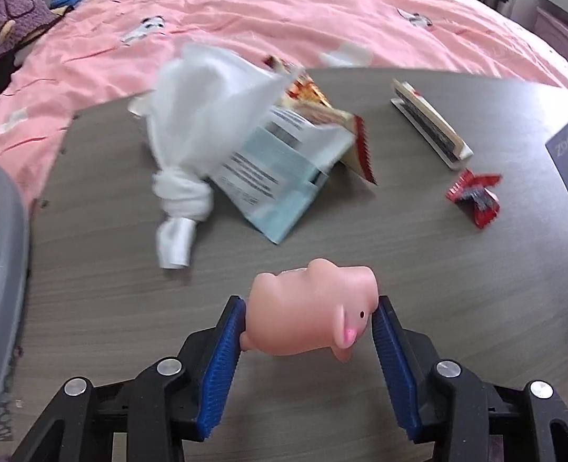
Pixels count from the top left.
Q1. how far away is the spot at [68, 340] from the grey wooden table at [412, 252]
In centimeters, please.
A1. ~20.5 cm.

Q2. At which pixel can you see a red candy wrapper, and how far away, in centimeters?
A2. [475, 197], 17.9 cm

